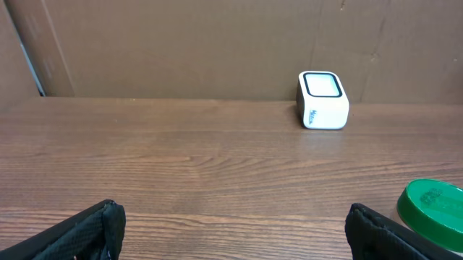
In the camera's view, which direction should the gripper travel to reach the white barcode scanner, right or left?
Answer:
Right.
Which direction, left or right, do you sweep the ridged green plastic lid to get it farther from the gripper, as the camera sees it?
Answer:
Right.
Should the gripper head right in the camera's view if it wants to get sideways closer to the ridged green plastic lid?
Answer:
Yes.
Looking from the bottom of the picture upward, is the ridged green plastic lid seen earlier than the white barcode scanner?
Answer:
Yes.
Swinging the camera left or right would put the white barcode scanner farther from the centre of view. Which is it?
Answer:
Left.
If you cropped rows off the top of the photo one at a time, which of the ridged green plastic lid or the white barcode scanner would disappear first?
Answer:
The white barcode scanner.
